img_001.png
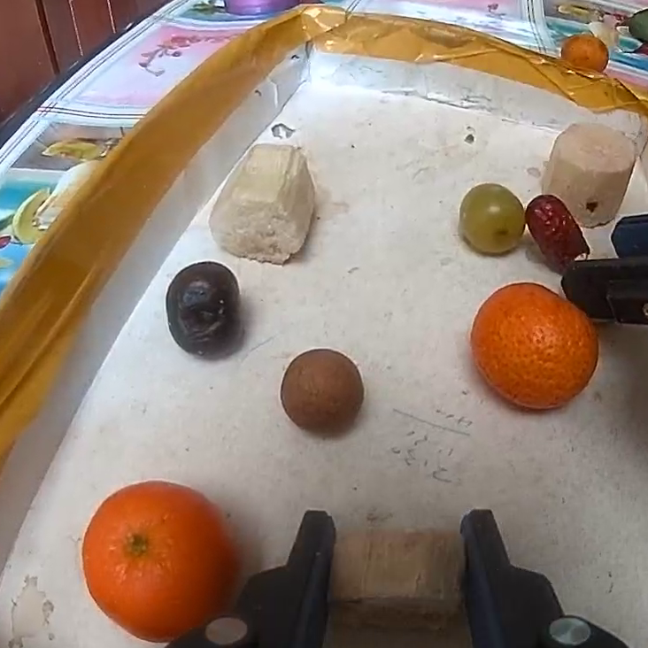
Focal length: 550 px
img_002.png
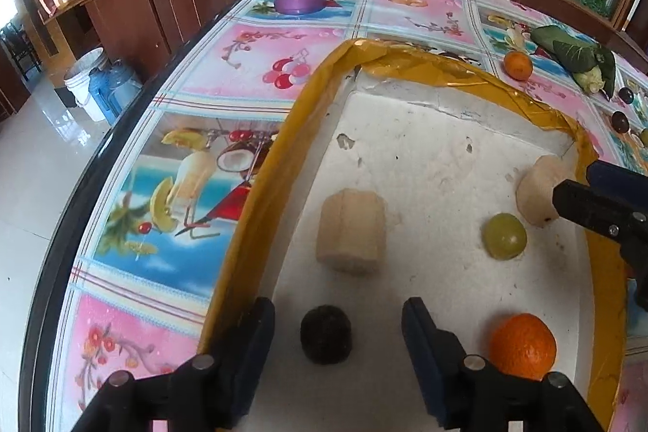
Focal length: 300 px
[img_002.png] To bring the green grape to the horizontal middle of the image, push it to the left.
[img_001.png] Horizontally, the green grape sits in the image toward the right.
